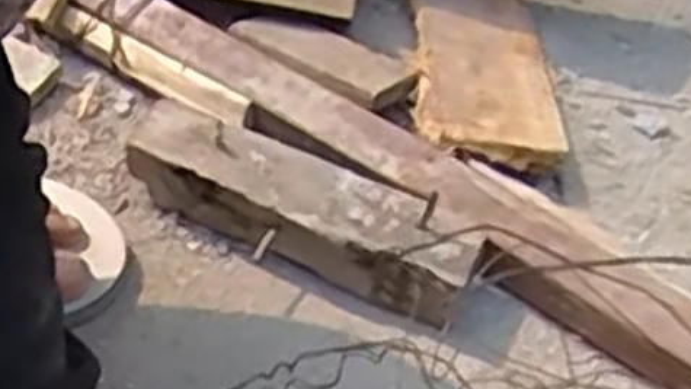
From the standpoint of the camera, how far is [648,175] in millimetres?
730

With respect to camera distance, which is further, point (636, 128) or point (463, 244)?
point (636, 128)

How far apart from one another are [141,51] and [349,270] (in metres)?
0.205

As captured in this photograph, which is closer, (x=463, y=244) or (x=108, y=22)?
(x=463, y=244)

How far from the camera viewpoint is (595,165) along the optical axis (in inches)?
28.61

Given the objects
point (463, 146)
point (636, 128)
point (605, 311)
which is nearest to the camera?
point (605, 311)

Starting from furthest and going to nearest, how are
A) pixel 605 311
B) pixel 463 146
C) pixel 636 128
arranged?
pixel 636 128 → pixel 463 146 → pixel 605 311

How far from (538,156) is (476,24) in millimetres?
129

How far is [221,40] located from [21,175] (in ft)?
1.287

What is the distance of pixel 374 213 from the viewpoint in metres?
0.613

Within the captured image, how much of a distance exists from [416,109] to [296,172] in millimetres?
114

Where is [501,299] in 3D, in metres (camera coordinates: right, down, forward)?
(0.084, 0.057, 0.641)

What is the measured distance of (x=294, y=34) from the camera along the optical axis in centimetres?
73.8

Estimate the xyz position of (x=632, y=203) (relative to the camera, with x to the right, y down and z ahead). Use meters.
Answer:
(0.171, 0.005, 0.714)

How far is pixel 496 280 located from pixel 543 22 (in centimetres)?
25.8

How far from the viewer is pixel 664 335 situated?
594 mm

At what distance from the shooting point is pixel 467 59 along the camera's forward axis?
746 mm

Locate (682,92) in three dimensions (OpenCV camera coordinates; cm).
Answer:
(22.0, -6.7, 78.1)

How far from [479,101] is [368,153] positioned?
9.5 centimetres

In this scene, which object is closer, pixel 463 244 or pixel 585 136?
pixel 463 244

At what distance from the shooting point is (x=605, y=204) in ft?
2.342

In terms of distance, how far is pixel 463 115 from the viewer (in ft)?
2.291

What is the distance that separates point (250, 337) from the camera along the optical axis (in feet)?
1.958
